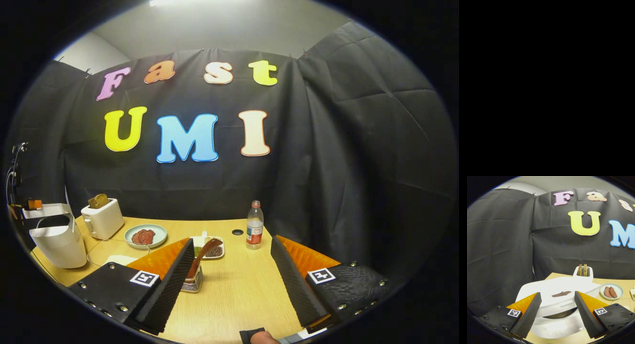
Input: How far is point [592, 247] from me, looking through this camera? Round it.
Output: 63 centimeters
Input: I'm trying to tell which is farther from the camera, point [605, 308] or point [516, 279].
Output: point [516, 279]
Input: What's the range from the camera to point [592, 223]? Round it.
Output: 55 centimeters
Input: Camera-to-point [601, 218] range? Round it.
Output: 50 centimeters
Input: Tell me the distance between the camera and point [525, 236]. Round it.
Output: 90 centimeters
Input: Range to point [533, 260]? Round it.
Output: 105 centimeters
Input: Any idea how far point [605, 308] is from point [592, 223]? Round it.
Output: 76 centimeters
